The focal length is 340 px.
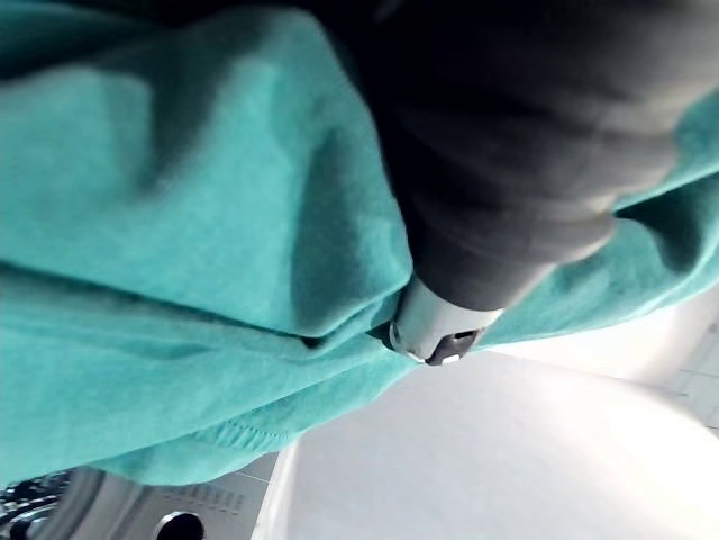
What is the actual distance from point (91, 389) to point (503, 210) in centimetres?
8.6

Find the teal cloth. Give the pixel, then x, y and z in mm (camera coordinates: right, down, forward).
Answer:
(170, 248), at (-34, -5, 58)

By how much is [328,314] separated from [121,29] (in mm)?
57

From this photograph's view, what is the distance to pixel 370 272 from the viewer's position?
66mm

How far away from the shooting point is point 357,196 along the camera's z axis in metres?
0.06

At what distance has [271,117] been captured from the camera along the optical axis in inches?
2.24

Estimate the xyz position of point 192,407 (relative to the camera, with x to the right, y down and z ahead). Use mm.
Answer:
(-44, 32, 85)

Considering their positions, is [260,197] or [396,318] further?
[396,318]

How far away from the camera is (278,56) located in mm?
54

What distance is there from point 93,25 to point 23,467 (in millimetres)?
85

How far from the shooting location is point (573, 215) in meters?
0.06

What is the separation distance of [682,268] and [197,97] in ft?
0.42

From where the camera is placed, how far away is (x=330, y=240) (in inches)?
2.53

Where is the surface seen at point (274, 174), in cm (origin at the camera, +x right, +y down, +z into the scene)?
(-1.7, -1.8, 6.0)

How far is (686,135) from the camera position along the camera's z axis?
0.06 metres

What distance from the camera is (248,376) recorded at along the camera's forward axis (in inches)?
3.32

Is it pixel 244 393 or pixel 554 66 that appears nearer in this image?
pixel 554 66
